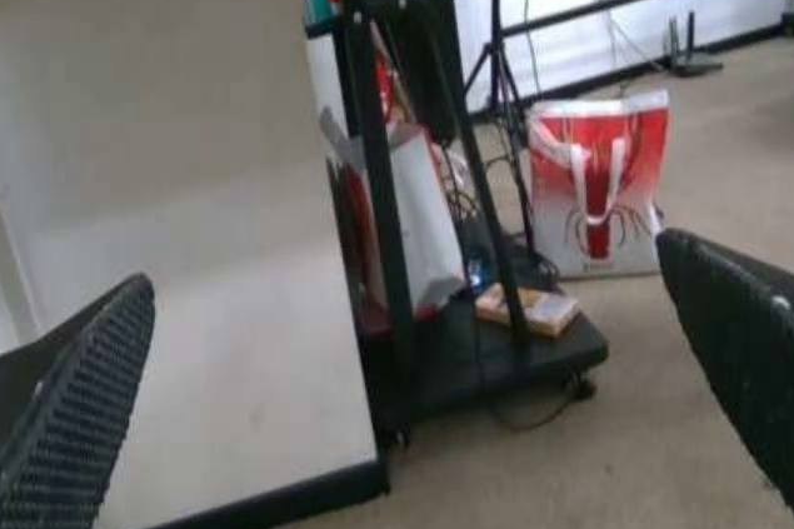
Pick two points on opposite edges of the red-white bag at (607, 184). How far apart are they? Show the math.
Actual size ≈ 26.9 cm
Opposite edges: (531, 188), (658, 182)
Size in the image = √((658 - 531)² + (188 - 182)²) = 127 px
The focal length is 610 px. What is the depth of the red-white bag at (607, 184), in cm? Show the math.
Depth = focal length × actual size / size in the image = 610 × 26.9 / 127 = 129.2 cm
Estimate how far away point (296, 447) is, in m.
0.974
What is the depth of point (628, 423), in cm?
100.0
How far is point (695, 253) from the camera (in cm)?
10.6
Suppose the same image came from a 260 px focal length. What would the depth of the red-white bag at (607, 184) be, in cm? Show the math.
Depth = focal length × actual size / size in the image = 260 × 26.9 / 127 = 55.1 cm
